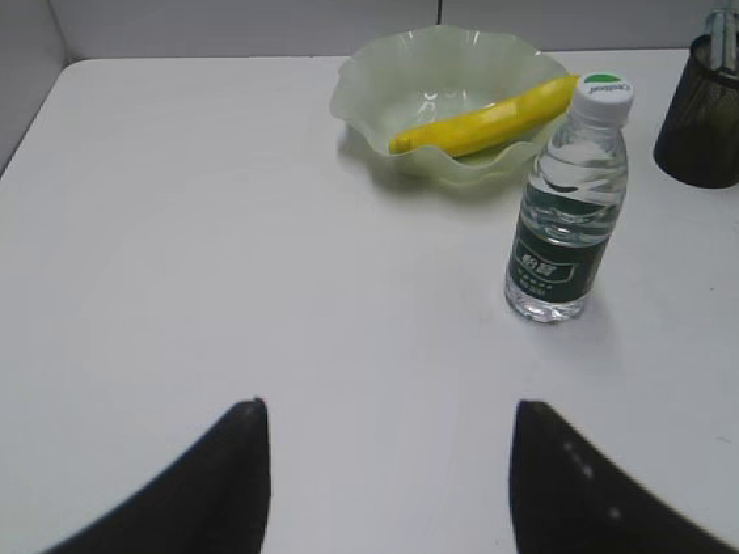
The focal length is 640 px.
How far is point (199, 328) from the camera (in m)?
0.445
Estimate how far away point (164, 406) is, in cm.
40.2
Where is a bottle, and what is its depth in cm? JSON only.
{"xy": [574, 193], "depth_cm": 36.6}
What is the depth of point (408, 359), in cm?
42.7
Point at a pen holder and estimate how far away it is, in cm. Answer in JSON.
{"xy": [720, 117], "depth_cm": 50.4}
